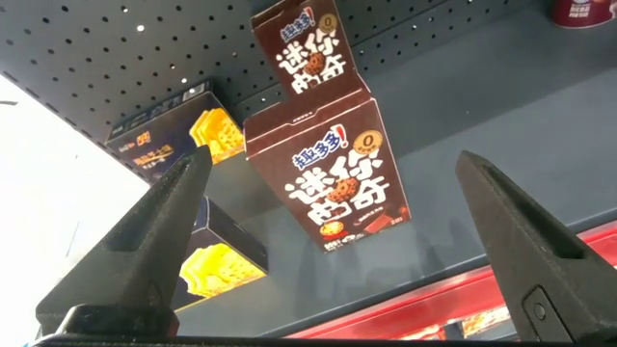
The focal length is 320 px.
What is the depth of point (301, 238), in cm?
33.8
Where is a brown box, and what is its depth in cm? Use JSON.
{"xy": [318, 146], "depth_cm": 20.7}
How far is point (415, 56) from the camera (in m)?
0.449
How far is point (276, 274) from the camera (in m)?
0.323
